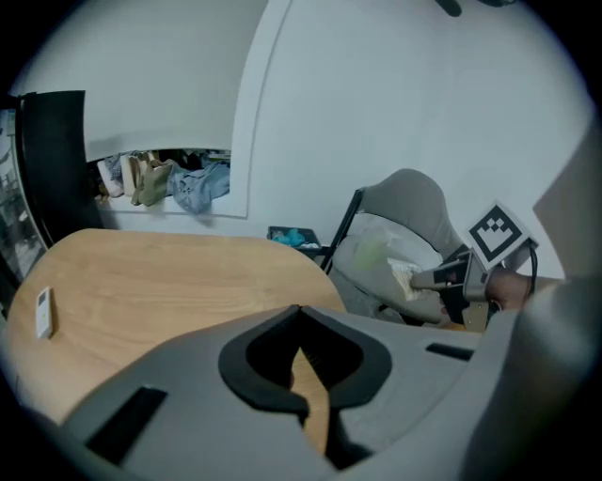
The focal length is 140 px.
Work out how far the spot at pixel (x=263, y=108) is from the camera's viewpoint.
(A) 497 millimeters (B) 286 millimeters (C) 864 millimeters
A

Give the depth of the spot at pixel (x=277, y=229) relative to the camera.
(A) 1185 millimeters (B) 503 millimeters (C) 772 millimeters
C

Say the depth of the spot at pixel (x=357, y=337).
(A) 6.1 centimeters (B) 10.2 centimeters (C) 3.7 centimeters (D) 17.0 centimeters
A

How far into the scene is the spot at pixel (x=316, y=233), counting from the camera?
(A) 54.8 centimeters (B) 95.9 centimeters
B

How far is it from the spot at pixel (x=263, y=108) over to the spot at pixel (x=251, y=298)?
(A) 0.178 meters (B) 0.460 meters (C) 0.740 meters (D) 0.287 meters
C

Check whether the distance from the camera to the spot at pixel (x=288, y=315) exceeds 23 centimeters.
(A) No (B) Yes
A

